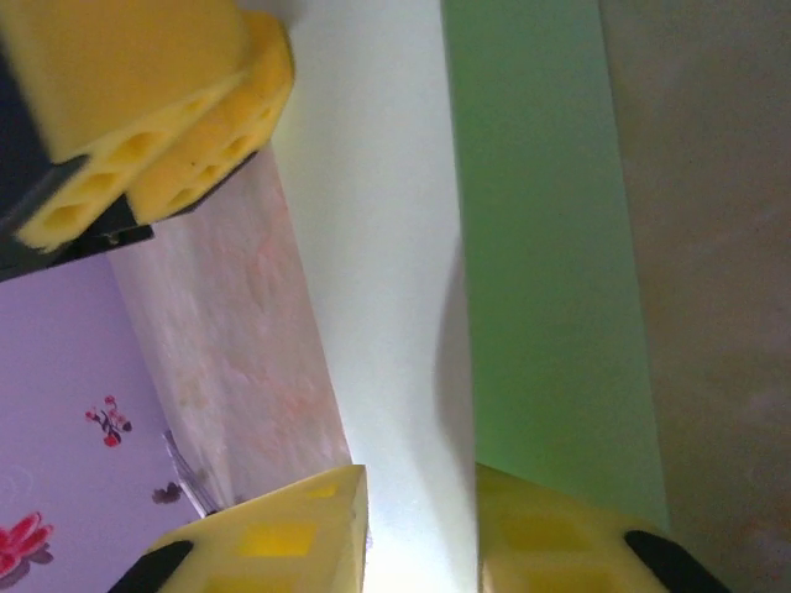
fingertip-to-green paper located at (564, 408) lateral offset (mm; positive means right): 27
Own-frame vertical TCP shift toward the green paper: up
